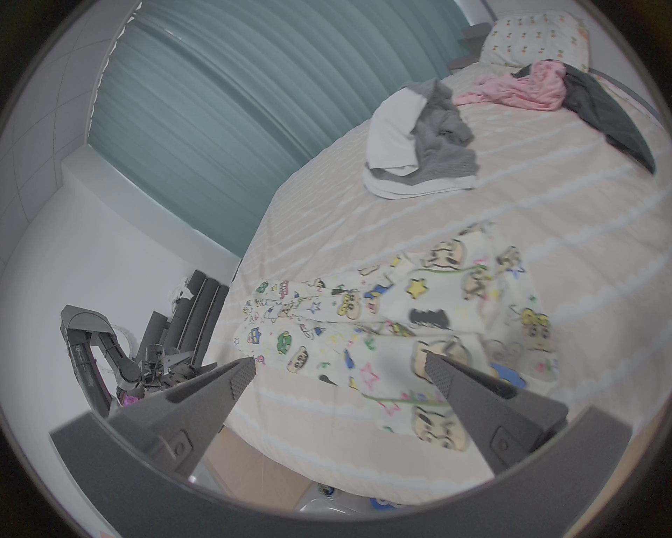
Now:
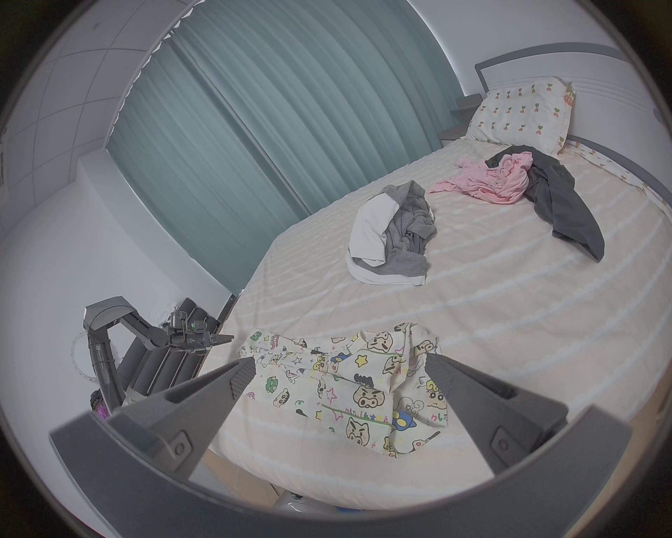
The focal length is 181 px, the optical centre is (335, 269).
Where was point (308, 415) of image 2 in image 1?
[337, 382]
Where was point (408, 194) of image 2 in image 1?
[434, 92]
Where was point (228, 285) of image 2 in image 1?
[235, 250]
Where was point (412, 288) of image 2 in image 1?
[461, 193]
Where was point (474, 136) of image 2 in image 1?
[489, 60]
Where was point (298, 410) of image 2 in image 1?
[322, 376]
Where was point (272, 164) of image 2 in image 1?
[262, 111]
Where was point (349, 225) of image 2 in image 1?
[360, 152]
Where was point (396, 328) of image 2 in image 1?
[464, 232]
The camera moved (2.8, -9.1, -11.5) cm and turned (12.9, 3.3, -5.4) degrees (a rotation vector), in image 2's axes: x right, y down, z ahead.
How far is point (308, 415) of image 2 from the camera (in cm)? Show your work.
In image 1: (337, 382)
Lens distortion: too large to triangulate
Estimated depth ≈ 29.1 cm
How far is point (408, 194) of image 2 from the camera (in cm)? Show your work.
In image 1: (434, 92)
Lens distortion: too large to triangulate
Estimated depth ≈ 47.0 cm
